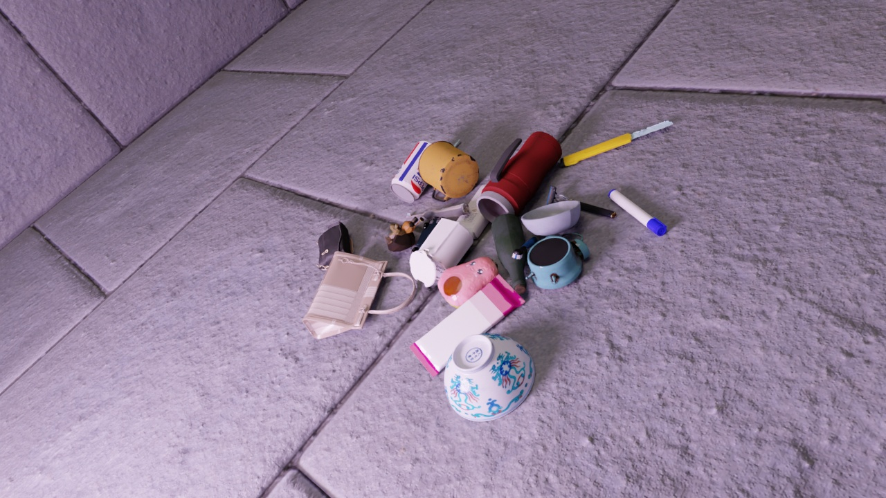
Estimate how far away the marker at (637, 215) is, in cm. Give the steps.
Opposite edges: (609, 191), (665, 233)
Real span across the view ≈ 11.9 cm
Span in the image = sqrt((665 - 609)^2 + (233 - 191)^2) = 70 px
Focal length ≈ 640 px
Distance from the camera = focal length * real span / span in the image = 640 * 11.9 / 70 = 108.8 cm
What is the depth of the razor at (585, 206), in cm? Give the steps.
Opposite edges: (547, 198), (616, 214)
Real span across the view ≈ 12.9 cm
Span in the image = sqrt((616 - 547)^2 + (214 - 198)^2) = 71 px
Distance from the camera = focal length * real span / span in the image = 640 * 12.9 / 71 = 116.3 cm
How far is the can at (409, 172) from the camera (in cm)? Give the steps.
Opposite edges: (430, 143), (395, 194)
Real span across the view ≈ 13.9 cm
Span in the image = sqrt((430 - 395)^2 + (194 - 143)^2) = 62 px
Distance from the camera = focal length * real span / span in the image = 640 * 13.9 / 62 = 143.5 cm
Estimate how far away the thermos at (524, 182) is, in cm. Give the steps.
Opposite edges: (547, 133), (487, 219)
Real span across the view ≈ 20.4 cm
Span in the image = sqrt((547 - 487)^2 + (219 - 133)^2) = 105 px
Distance from the camera = focal length * real span / span in the image = 640 * 20.4 / 105 = 124.3 cm
